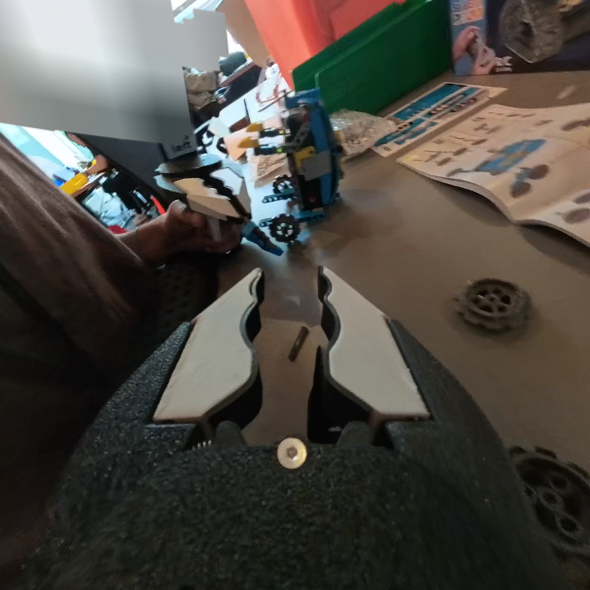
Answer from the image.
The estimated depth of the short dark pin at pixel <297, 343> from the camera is twenty-two centimetres.
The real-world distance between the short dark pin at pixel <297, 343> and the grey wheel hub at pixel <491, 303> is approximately fourteen centimetres.
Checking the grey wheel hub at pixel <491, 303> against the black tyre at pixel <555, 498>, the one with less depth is the black tyre.
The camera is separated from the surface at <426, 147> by thirty-two centimetres.
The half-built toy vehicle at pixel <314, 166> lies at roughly twenty-eight centimetres from the camera.
